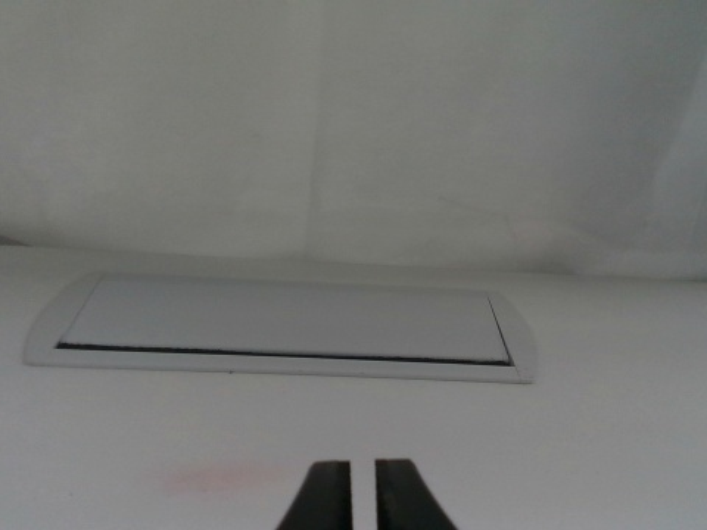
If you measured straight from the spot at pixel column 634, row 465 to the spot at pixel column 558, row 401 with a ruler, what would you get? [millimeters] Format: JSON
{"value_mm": 61}

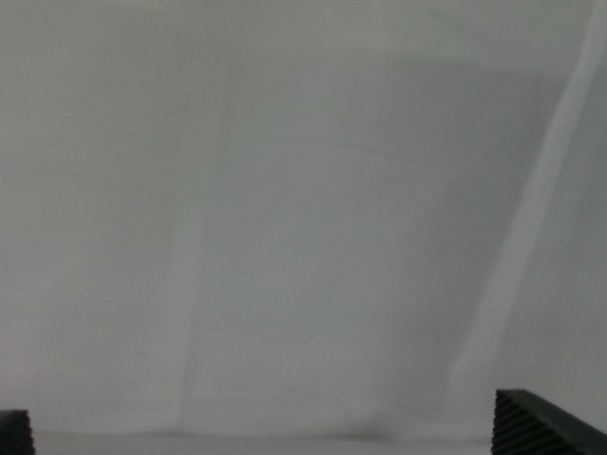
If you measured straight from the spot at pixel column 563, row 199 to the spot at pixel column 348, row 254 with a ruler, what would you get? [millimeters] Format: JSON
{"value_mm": 198}

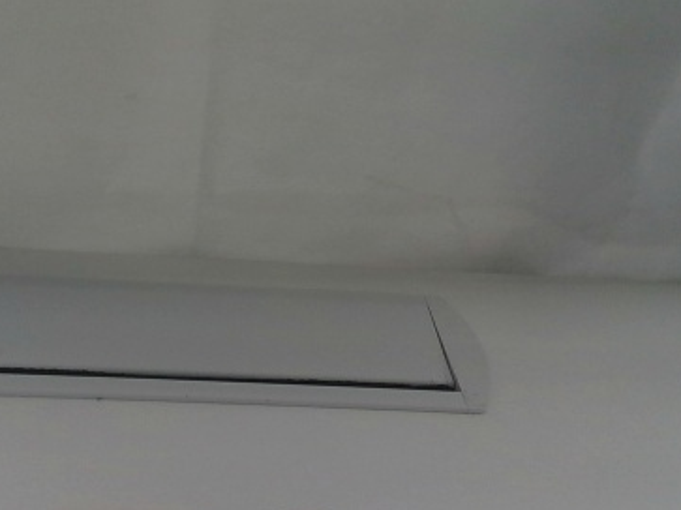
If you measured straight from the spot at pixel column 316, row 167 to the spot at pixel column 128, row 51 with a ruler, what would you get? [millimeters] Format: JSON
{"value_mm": 134}

